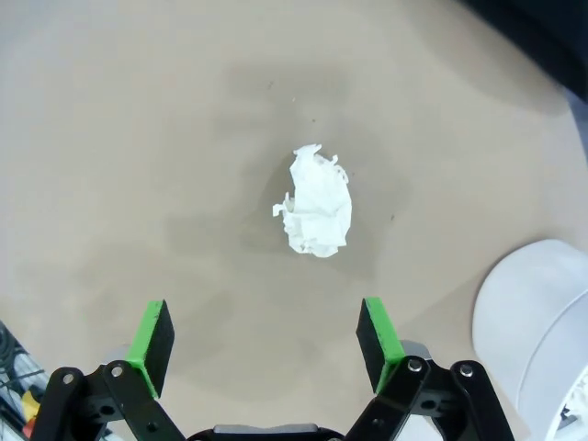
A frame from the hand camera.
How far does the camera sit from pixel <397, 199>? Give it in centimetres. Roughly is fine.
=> 23 centimetres
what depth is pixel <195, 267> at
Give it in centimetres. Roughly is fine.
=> 24 centimetres
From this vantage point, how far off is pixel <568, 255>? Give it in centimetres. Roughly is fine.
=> 21 centimetres
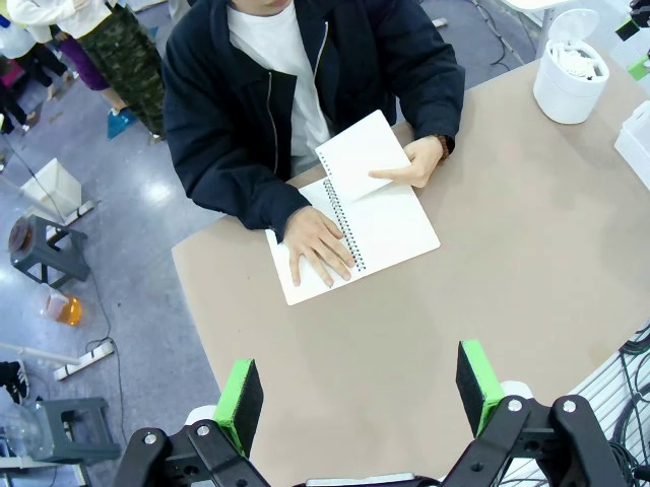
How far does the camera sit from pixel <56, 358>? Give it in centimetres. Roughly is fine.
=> 141 centimetres
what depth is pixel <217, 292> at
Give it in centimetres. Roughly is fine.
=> 65 centimetres
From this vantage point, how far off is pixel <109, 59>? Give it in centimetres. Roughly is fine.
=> 133 centimetres
